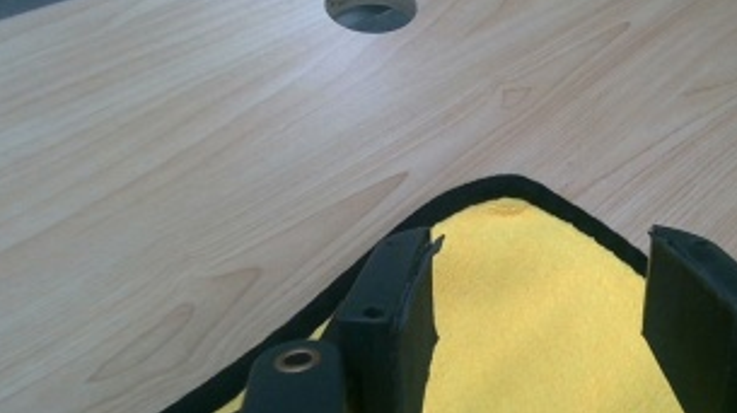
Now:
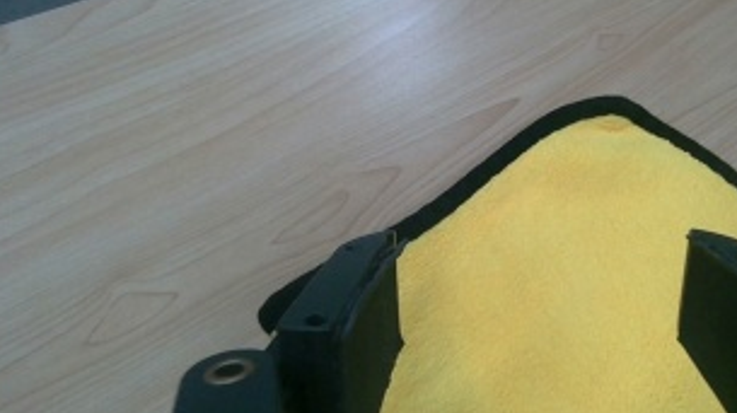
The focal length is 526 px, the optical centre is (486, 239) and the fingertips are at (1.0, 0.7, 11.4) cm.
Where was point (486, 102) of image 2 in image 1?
[370, 178]
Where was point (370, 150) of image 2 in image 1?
[226, 248]
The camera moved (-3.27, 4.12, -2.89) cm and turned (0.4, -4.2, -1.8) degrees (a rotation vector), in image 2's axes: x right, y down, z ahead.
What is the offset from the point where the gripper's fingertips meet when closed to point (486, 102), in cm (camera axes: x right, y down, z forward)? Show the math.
Match in image 1: (370, 178)
Lens distortion: small
With the camera's turn undone = (370, 178) rotated by (-0.4, 4.2, 1.8) degrees = (412, 180)
Shift in y = 180 − 102 = 78 px
Pixels from centre = 180 − 239 = -59 px
Depth = (focal length × move down − pixels from centre × move ahead) ÷ shift = (526 × 4.12 − (-59) × (-2.89)) ÷ 78 = (2167.12 − 170.51) ÷ 78 = 1996.61 ÷ 78 = 25.6 cm
Right of the camera = (x − centre x) × depth ÷ focal length = (486 − 486) × 25.6 ÷ 526 = 0.0 cm
Down from the camera = (y − centre y) × depth ÷ focal length = (102 − 239) × 25.6 ÷ 526 = -6.7 cm
Offset = (right, down, depth) − fingertips = (0.0, -6.7, 25.6) − (1.0, 0.7, 11.4) = (-1.0, -7.4, 14.2) cm
Would closing now pinch that exact spot? no
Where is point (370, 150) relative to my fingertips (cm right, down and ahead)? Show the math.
Match in image 1: (226, 248)
Lens distortion: small
With the camera's turn undone = (226, 248) rotated by (-0.4, 4.2, 1.8) degrees = (272, 244)
Shift in x = 272 − 370 = -98 px
Pixels from centre = 272 − 486 = -214 px
Depth = (focal length × move right − pixels from centre × move ahead) ÷ shift = (526 × (-3.27) − (-214) × (-2.89)) ÷ (-98) = (-1720.02 − 618.46) ÷ (-98) = -2338.48 ÷ (-98) = 23.9 cm
Right of the camera = (x − centre x) × depth ÷ focal length = (370 − 486) × 23.9 ÷ 526 = -5.3 cm
Down from the camera = (y − centre y) × depth ÷ focal length = (150 − 239) × 23.9 ÷ 526 = -4.0 cm
Offset = (right, down, depth) − fingertips = (-5.3, -4.0, 23.9) − (1.0, 0.7, 11.4) = (-6.3, -4.7, 12.5) cm
Would closing now pinch that exact spot? no
